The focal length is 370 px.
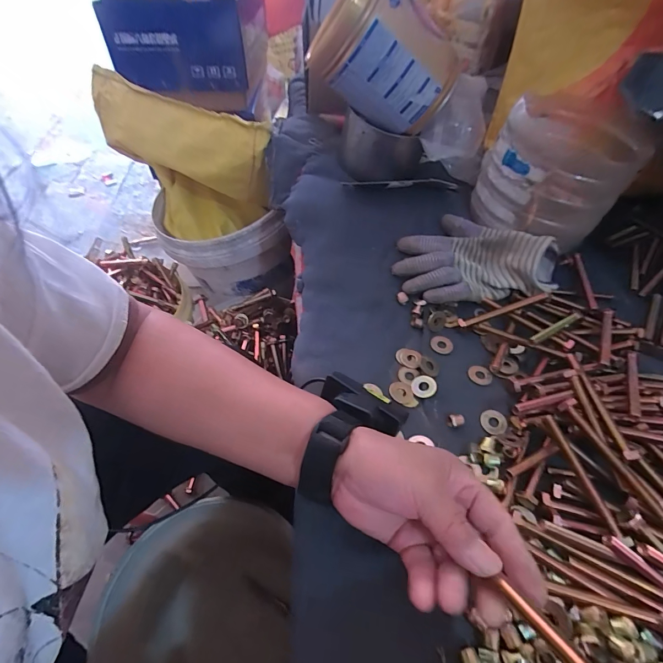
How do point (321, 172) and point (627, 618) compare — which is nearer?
point (627, 618)

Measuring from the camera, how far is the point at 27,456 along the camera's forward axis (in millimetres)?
228

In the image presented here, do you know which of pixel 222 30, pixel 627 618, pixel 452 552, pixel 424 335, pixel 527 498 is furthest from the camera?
pixel 222 30

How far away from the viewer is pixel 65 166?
142.9 centimetres

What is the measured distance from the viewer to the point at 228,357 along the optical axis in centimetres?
31.1

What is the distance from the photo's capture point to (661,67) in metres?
0.502

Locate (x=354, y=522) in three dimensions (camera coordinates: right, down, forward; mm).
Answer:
(16, 132, 258)

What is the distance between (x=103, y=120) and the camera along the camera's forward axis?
682mm

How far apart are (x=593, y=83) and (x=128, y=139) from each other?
2.466 feet

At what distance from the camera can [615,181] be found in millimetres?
410

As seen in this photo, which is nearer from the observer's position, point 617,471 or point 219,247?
point 617,471

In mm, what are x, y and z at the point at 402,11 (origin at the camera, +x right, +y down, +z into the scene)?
(84, -377, 441)

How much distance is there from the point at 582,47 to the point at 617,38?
0.129ft

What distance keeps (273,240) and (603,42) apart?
566 millimetres

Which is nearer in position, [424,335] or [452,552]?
[452,552]

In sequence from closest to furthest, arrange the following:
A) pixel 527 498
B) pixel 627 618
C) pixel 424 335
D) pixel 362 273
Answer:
pixel 627 618
pixel 527 498
pixel 424 335
pixel 362 273

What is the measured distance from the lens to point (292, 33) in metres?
1.130

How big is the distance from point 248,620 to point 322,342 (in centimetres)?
53.1

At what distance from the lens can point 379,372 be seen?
1.278 feet

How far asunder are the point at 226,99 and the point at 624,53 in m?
0.756

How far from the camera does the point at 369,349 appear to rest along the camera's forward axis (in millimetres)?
406

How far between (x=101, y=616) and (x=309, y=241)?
1.728 ft

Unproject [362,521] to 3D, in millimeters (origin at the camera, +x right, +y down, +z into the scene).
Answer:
(21, 130, 255)
